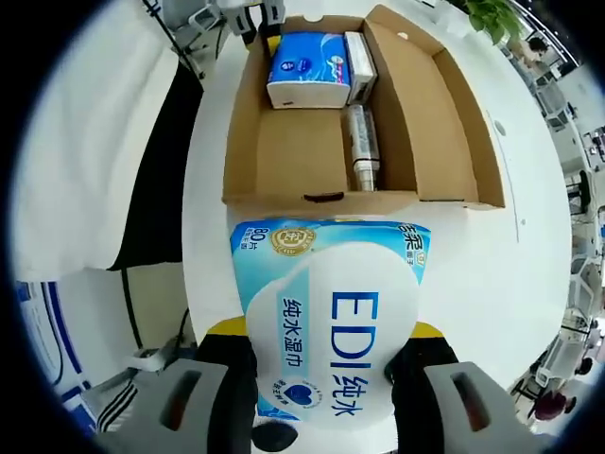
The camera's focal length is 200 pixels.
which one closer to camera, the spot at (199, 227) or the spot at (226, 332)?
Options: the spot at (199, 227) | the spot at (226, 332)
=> the spot at (226, 332)
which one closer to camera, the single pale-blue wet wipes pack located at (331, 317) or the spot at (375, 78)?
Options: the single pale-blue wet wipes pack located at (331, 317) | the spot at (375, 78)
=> the single pale-blue wet wipes pack located at (331, 317)
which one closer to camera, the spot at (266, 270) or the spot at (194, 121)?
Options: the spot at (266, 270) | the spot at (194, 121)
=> the spot at (266, 270)
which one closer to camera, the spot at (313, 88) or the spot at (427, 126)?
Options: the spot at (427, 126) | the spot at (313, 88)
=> the spot at (427, 126)
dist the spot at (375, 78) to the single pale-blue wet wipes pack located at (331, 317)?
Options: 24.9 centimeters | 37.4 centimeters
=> 24.9 centimeters
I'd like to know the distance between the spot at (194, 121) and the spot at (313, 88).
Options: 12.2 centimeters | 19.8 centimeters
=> 19.8 centimeters
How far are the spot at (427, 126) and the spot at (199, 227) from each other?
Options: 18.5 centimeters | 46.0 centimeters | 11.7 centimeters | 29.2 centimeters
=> 29.2 centimeters
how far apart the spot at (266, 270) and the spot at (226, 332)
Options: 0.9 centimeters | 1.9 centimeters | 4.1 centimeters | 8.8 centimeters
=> 4.1 centimeters
